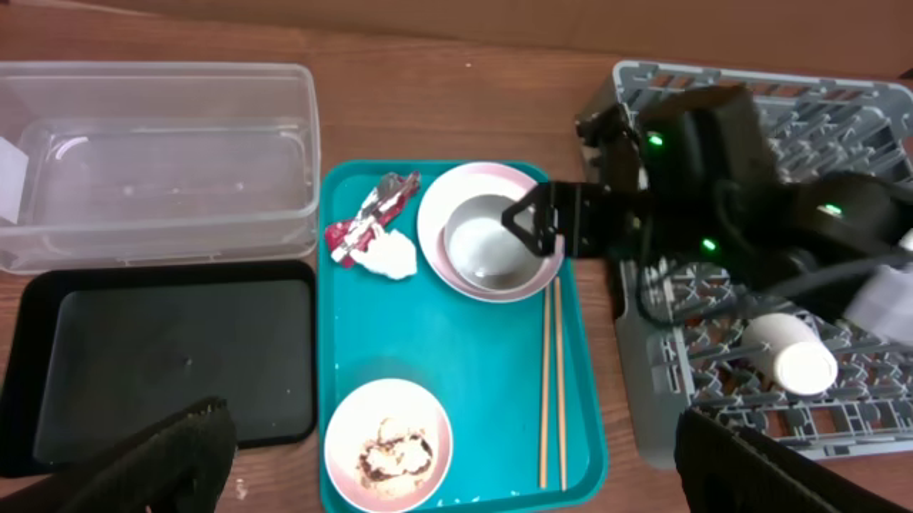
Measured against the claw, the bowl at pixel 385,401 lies left.
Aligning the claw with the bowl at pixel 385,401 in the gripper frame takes 7.3 centimetres left and 26.6 centimetres down.
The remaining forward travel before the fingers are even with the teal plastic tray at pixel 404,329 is 36.6 centimetres.
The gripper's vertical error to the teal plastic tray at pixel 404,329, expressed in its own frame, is 23.2 centimetres down.
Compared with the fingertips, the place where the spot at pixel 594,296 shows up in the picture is higher.
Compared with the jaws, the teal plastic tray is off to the left.
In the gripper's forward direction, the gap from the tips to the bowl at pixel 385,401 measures 28.8 centimetres.
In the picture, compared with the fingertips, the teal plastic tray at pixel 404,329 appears higher.
